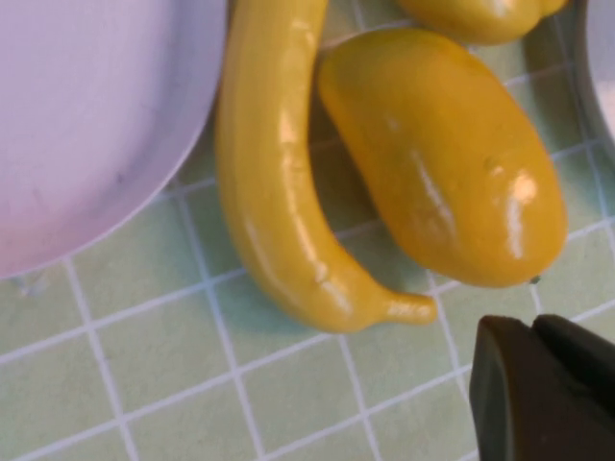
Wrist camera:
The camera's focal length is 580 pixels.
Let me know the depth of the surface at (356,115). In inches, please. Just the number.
8.5
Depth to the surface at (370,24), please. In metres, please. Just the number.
0.256
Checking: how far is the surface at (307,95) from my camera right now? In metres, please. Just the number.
0.222
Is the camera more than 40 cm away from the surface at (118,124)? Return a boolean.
False
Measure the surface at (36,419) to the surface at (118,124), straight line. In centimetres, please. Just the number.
12.1
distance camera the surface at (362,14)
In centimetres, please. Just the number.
25.5
